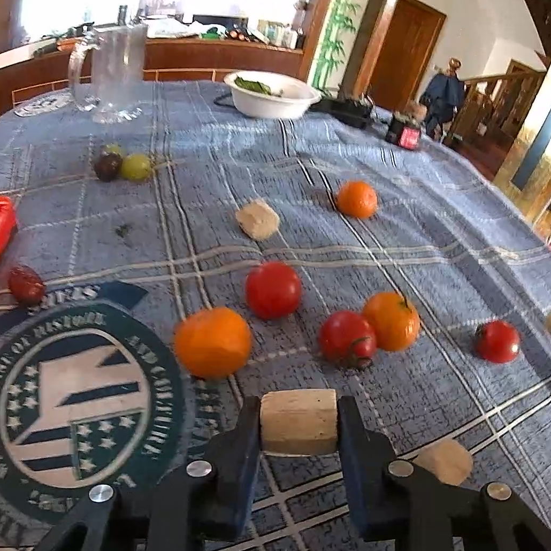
Which has more distance from the camera: the orange at <212, 340> or the tan block at <298, 420>? the orange
Distance, the pale chunk at <260, 222> to the tan block at <298, 420>? 0.158 m
Is the orange at <212, 340> more than 0.05 m wide, edge to edge? nope
What's the minimum gripper opening that fits around the pale chunk at <260, 222>? 0.026 m
Can you estimate how wide the tan block at <298, 420> actually is? 0.026 m
